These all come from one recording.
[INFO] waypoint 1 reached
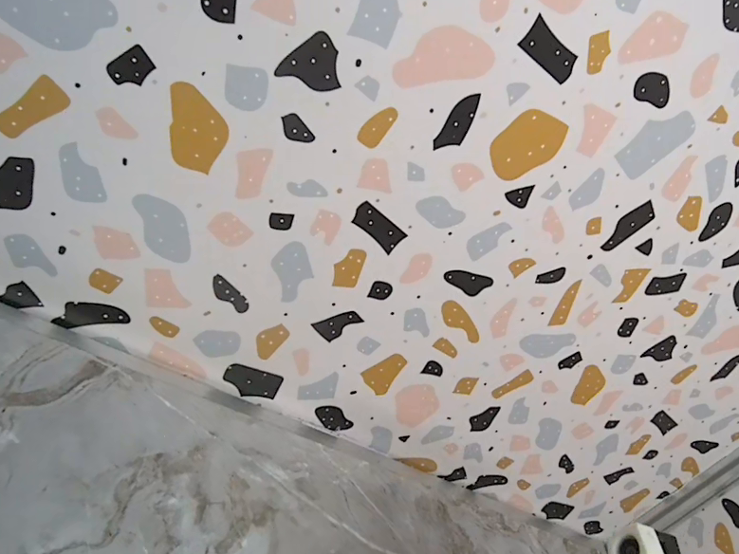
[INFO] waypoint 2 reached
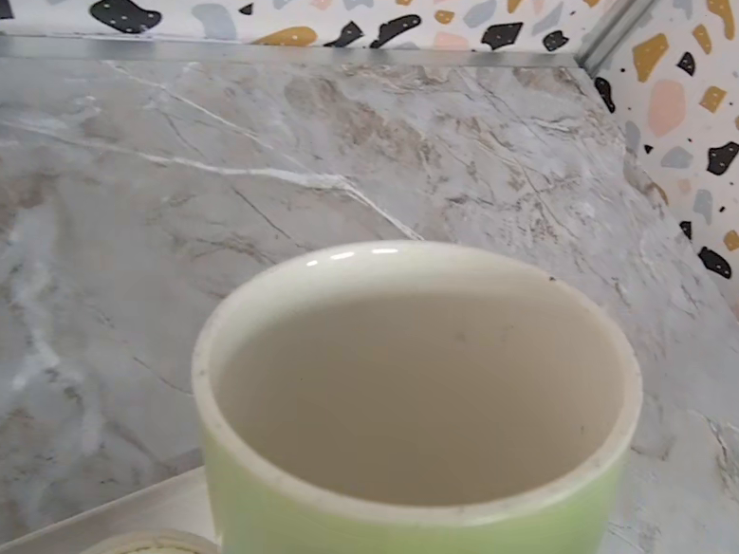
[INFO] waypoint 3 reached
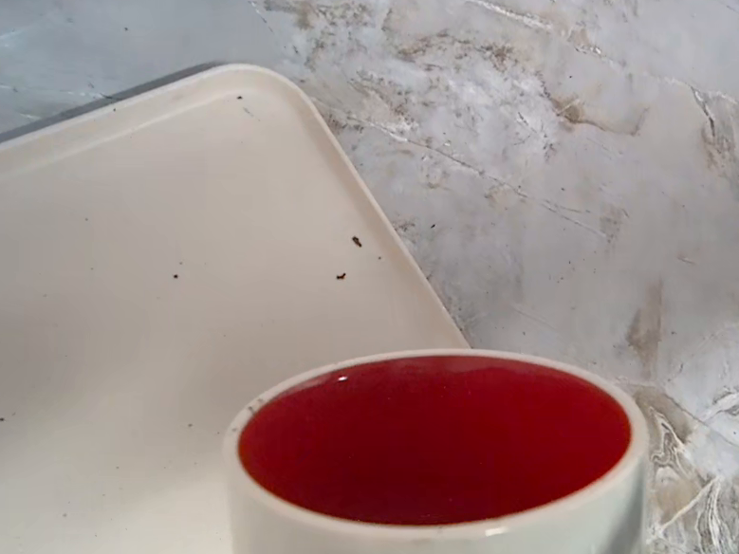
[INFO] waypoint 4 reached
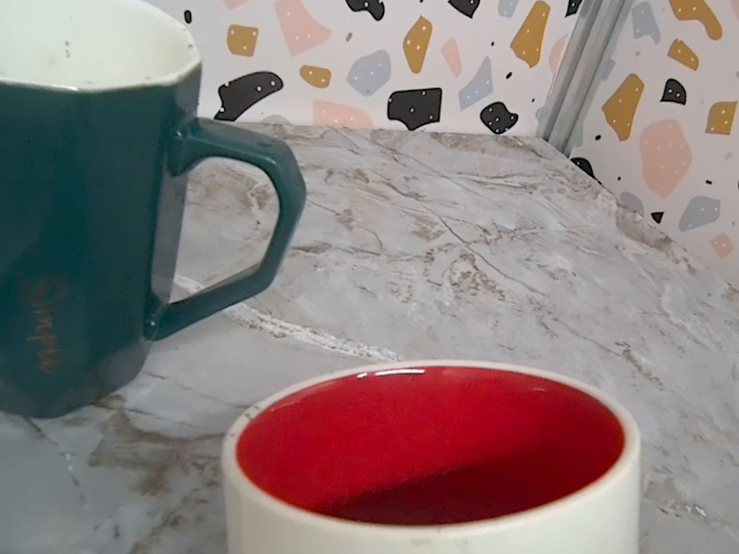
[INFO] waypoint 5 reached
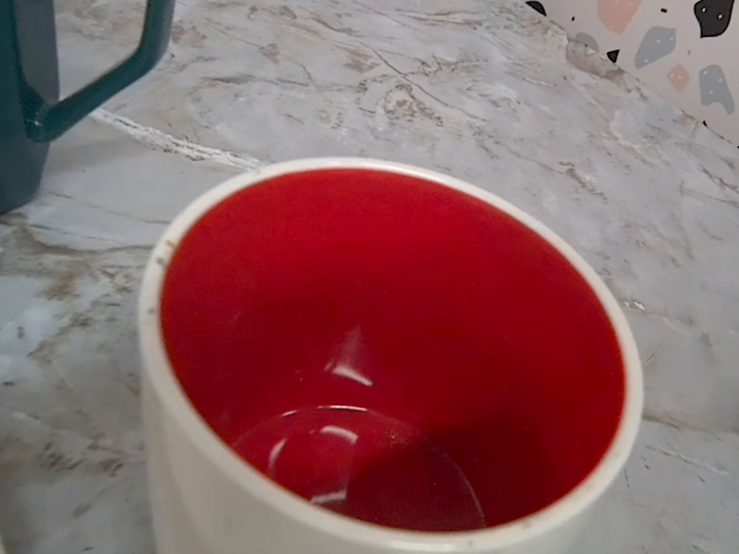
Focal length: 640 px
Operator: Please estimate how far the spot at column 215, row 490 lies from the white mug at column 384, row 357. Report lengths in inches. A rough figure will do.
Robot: 3 inches
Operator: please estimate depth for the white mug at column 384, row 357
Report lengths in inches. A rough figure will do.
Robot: 6 inches
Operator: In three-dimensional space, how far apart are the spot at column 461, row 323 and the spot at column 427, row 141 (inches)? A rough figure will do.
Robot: 8 inches
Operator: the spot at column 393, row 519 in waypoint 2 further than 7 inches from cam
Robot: no
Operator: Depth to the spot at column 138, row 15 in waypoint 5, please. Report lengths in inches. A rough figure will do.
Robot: 14 inches
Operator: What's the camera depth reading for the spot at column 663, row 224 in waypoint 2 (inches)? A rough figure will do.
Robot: 27 inches
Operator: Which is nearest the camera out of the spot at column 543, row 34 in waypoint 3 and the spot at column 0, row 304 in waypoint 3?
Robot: the spot at column 0, row 304 in waypoint 3
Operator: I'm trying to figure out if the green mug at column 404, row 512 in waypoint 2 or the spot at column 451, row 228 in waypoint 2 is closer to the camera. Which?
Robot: the green mug at column 404, row 512 in waypoint 2
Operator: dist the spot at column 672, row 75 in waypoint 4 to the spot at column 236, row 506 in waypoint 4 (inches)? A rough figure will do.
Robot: 22 inches
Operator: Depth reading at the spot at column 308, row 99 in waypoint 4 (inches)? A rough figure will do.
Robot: 20 inches
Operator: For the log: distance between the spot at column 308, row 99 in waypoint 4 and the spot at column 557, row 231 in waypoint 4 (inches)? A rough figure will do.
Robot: 8 inches
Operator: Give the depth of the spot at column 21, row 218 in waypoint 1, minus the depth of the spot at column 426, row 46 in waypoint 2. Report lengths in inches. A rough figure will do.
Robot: -8 inches
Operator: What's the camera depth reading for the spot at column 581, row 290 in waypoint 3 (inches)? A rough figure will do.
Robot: 15 inches
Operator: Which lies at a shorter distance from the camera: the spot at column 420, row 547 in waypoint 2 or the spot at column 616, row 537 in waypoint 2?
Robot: the spot at column 420, row 547 in waypoint 2
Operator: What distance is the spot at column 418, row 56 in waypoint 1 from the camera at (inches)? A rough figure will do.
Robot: 18 inches
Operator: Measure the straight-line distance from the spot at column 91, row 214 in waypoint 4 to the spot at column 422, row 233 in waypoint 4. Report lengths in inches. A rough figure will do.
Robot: 9 inches
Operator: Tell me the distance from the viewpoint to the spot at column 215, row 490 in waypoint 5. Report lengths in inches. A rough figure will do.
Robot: 3 inches
